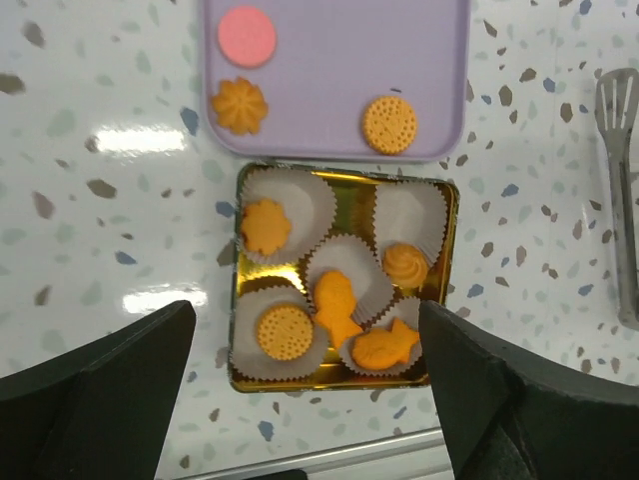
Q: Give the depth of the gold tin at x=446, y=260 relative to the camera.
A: 322 millimeters
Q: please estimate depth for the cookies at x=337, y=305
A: 314 millimeters
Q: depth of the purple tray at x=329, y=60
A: 317 millimeters
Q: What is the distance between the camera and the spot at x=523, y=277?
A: 392 millimeters
